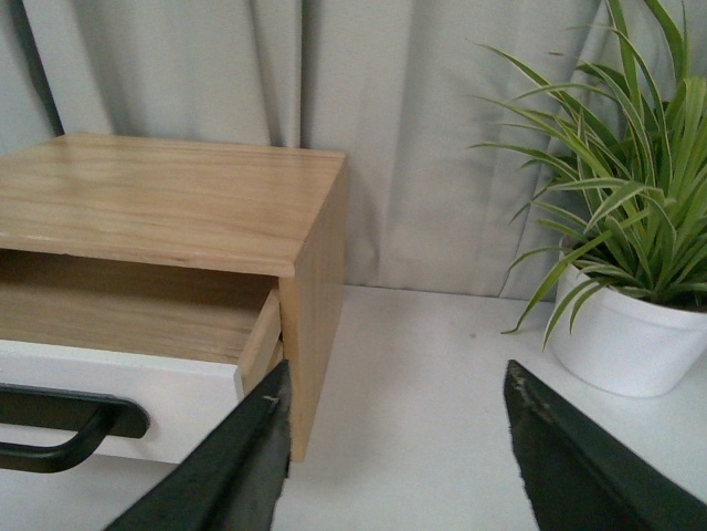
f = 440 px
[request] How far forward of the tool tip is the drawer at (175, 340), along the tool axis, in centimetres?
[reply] Roughly 19.0 centimetres.
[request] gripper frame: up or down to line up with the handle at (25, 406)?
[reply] Down.
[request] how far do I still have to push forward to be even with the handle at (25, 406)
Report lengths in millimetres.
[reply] Roughly 92 millimetres.
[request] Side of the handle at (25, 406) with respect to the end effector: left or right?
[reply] Left.
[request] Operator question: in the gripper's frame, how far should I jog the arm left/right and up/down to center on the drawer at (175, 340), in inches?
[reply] 5.8 inches left, 5.8 inches down.
